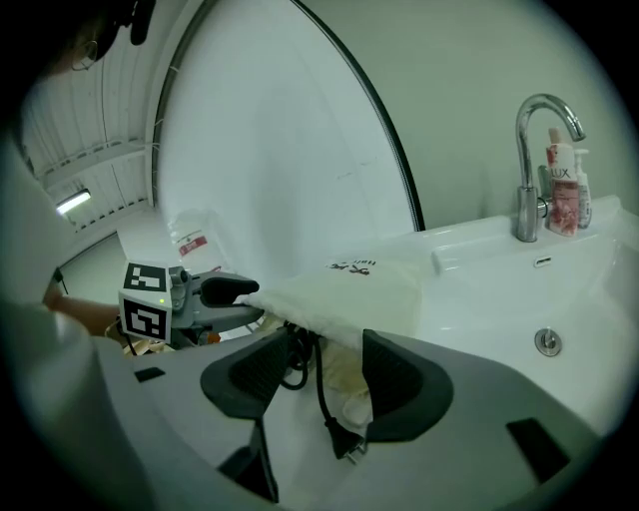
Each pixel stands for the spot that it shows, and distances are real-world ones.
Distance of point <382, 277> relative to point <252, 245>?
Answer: ~0.673 metres
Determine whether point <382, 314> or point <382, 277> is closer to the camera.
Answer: point <382, 314>
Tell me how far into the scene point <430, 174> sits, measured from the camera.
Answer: ~0.368 metres
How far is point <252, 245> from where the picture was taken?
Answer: ~0.718 metres
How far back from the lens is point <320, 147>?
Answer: ~0.356 metres
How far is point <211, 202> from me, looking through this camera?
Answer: ~0.784 metres
